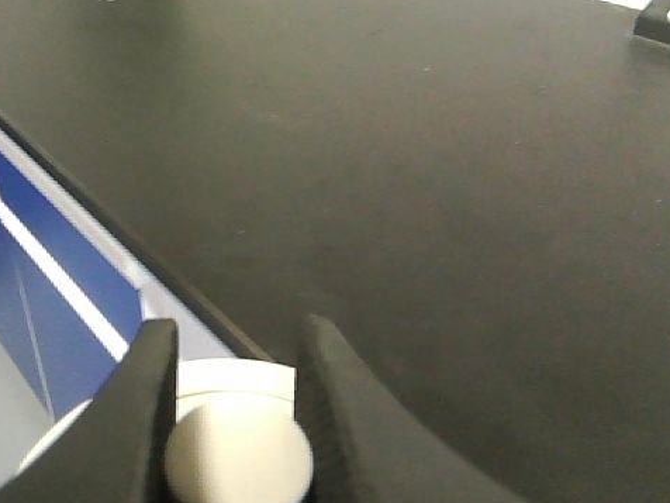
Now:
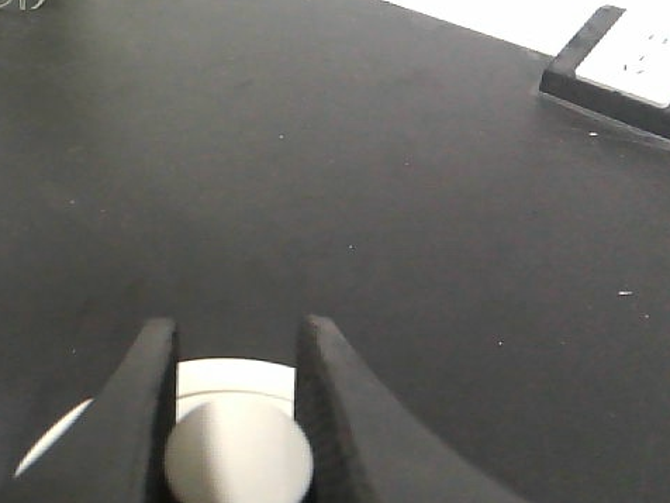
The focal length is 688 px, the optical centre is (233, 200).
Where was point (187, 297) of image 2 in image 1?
[400, 177]
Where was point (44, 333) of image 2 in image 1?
[297, 200]
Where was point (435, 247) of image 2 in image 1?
[586, 142]
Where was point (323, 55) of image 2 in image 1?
[435, 10]
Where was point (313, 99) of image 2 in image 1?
[441, 43]
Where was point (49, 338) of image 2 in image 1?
[304, 203]
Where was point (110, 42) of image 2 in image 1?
[244, 3]
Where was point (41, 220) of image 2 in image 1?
[254, 129]
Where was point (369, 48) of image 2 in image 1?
[474, 5]
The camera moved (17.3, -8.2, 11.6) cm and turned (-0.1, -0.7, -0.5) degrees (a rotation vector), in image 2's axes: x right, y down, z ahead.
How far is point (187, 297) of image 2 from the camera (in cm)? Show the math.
Match in image 1: (400, 177)
Lens distortion: small
Corrected for the turn = (400, 177) rotated by (0.1, 0.7, 0.5) degrees = (409, 177)
Parallax in x = 409 − 187 = 222 px
Pixels from centre = 409 − 233 = 176 px
Depth = (focal length × move right − pixels from centre × move ahead) ÷ parallax = (688 × 17.3 − 176 × 11.6) ÷ 222 = (11902.4 − 2041.6) ÷ 222 = 9860.8 ÷ 222 = 44.4 cm
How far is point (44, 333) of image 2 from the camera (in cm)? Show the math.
Match in image 1: (297, 200)
Lens distortion: small
Corrected for the turn = (297, 200) rotated by (0.1, 0.7, 0.5) degrees = (305, 199)
Parallax in x = 305 − 44 = 261 px
Pixels from centre = 305 − 233 = 72 px
Depth = (focal length × move right − pixels from centre × move ahead) ÷ parallax = (688 × 17.3 − 72 × 11.6) ÷ 261 = (11902.4 − 835.2) ÷ 261 = 11067.2 ÷ 261 = 42.4 cm
